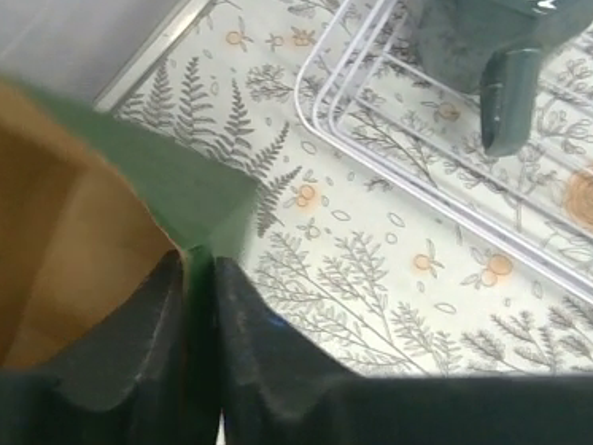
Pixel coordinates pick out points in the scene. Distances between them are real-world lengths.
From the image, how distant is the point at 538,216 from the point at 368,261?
0.322 ft

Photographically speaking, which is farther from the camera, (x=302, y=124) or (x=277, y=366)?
(x=302, y=124)

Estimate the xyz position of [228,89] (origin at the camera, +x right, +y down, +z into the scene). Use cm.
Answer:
(-4.3, -8.3, 38.6)

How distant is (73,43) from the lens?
1.156ft

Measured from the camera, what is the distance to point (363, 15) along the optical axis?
380 millimetres

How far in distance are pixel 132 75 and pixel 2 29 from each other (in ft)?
0.37

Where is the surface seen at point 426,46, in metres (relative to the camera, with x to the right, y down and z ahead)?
(0.065, -0.090, 0.325)

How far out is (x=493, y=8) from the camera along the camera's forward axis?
0.26 m

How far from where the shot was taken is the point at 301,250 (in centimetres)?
38.5

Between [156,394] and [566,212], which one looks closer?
[156,394]

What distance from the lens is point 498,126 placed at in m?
0.30

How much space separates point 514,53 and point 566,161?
121 mm

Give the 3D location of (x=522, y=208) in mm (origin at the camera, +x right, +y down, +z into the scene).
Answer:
(127, -8, 377)

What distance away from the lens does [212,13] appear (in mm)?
387

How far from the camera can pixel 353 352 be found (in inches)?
15.12

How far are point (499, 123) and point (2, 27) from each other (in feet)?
0.80

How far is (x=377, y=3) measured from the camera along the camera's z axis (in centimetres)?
37.9

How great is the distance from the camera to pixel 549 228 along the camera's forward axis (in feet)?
1.23

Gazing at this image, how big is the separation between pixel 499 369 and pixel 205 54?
0.841 ft

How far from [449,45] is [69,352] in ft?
0.85
